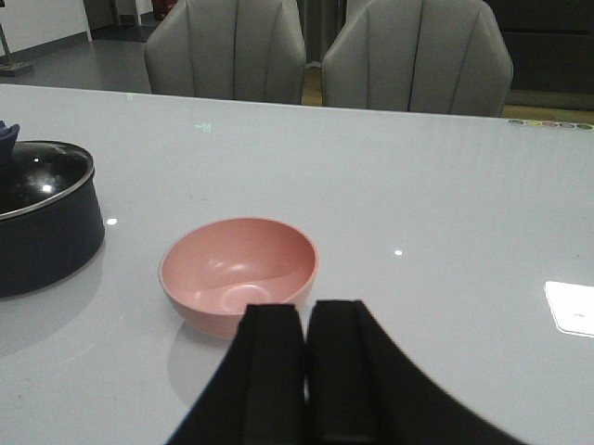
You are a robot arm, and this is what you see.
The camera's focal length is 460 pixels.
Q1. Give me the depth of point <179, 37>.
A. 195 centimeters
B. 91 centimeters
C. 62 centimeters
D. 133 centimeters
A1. D

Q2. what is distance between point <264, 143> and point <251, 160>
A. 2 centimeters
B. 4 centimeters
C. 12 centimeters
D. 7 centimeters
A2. D

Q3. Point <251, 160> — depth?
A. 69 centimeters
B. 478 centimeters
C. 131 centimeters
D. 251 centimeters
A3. A

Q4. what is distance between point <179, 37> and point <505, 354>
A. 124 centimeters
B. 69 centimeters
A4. A

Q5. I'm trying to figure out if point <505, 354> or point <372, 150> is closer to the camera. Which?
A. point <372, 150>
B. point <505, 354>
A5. B

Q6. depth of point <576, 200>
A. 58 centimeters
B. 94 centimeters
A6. A

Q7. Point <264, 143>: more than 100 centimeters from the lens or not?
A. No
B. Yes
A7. A

